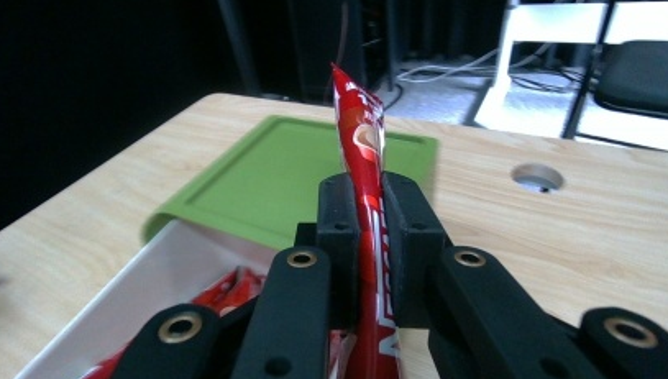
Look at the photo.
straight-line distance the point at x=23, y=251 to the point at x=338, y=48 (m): 1.460
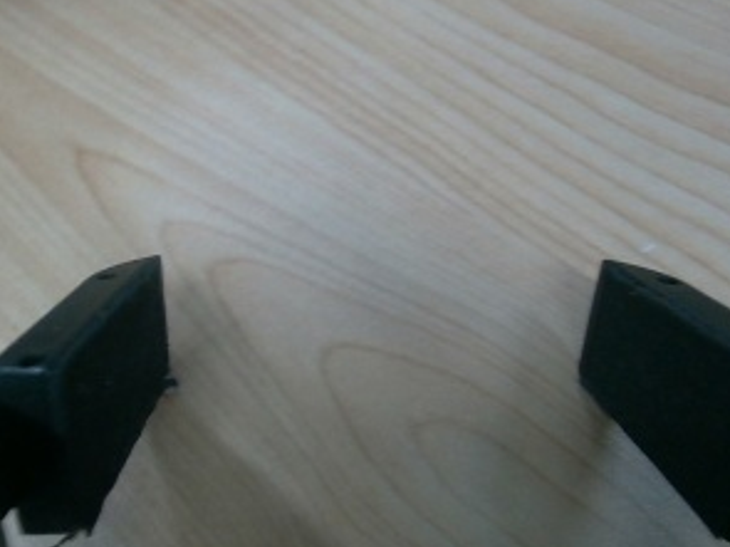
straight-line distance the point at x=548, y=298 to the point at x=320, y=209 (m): 0.053
